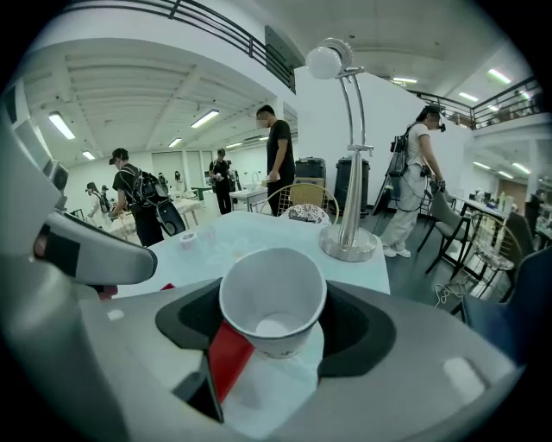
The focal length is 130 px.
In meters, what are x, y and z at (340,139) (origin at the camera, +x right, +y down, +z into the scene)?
(1.338, -1.594, 2.261)

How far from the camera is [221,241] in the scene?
38.1cm

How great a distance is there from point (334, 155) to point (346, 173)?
0.667 meters

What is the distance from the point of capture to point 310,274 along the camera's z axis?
88 millimetres

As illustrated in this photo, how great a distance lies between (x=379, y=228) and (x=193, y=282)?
2428mm

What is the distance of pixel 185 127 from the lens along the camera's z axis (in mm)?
3015

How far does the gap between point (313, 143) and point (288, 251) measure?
3106mm

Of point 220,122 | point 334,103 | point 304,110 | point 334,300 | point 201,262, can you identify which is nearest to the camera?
point 334,300

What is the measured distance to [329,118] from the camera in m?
2.241

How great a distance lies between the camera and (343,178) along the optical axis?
2.067m

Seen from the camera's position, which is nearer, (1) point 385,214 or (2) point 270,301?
(2) point 270,301

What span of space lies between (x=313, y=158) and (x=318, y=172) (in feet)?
1.098

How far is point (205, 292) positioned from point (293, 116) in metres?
3.905

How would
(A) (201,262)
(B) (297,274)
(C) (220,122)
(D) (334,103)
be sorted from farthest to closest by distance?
1. (C) (220,122)
2. (D) (334,103)
3. (A) (201,262)
4. (B) (297,274)

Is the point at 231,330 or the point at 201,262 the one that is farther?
the point at 201,262

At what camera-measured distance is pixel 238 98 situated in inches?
89.12

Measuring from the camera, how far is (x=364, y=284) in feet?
0.658

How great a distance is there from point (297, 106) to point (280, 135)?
2316 millimetres

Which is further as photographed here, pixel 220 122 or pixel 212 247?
pixel 220 122

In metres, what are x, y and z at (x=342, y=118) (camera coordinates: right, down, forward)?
(1.386, -2.008, 2.095)

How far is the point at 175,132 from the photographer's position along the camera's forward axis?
10.158ft

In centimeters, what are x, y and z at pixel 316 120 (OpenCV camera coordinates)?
(91.1, -212.8, 239.9)

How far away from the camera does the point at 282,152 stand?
1193 mm
